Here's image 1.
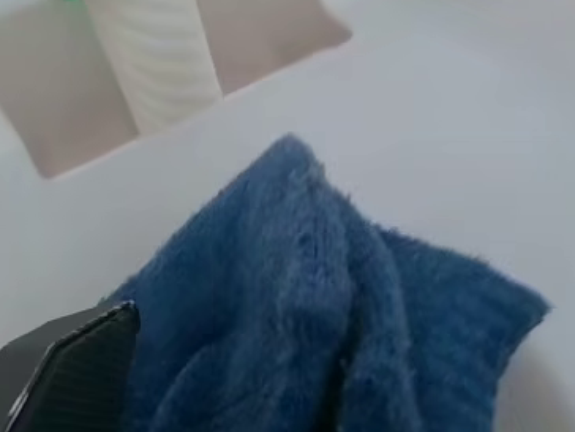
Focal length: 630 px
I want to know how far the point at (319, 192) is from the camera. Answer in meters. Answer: The depth is 0.104 meters.
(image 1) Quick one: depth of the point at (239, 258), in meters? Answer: About 0.113 meters.
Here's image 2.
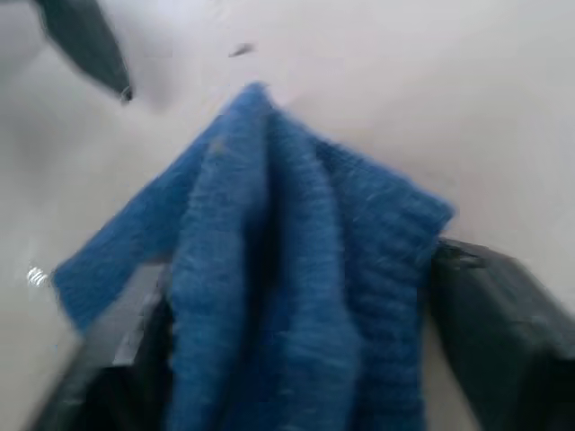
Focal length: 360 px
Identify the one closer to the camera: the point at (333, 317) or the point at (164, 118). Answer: The closer one is the point at (333, 317).
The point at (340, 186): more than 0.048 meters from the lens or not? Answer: yes
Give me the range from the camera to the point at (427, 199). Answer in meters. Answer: 0.086 meters or so.
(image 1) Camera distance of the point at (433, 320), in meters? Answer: Maybe 0.105 meters.
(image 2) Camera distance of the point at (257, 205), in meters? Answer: It's about 0.079 meters away.
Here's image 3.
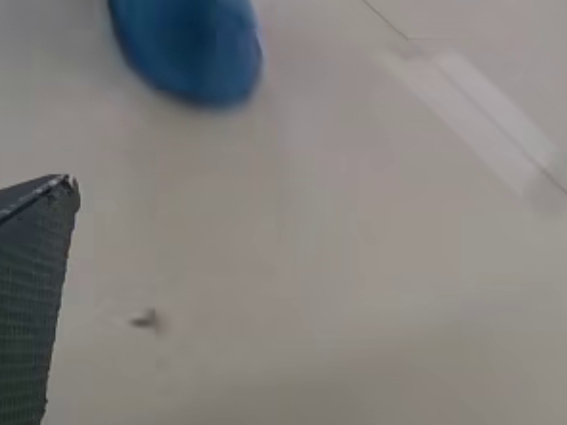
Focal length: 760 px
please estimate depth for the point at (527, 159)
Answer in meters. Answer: I'd say 0.356 meters.
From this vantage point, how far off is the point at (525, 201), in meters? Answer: The depth is 0.330 meters.
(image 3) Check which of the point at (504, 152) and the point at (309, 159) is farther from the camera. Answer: The more distant is the point at (504, 152).
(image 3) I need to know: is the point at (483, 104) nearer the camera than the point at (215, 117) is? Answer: no
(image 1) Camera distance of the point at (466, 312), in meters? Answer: It's about 0.110 meters away.
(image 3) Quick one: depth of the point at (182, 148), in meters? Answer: Roughly 0.273 meters from the viewpoint.
